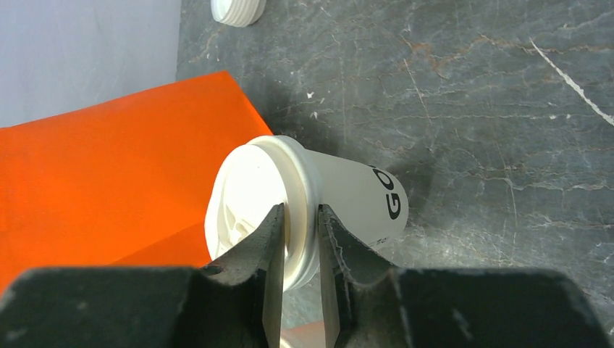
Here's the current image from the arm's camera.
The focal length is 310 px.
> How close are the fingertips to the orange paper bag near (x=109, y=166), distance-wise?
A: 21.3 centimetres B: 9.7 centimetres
A
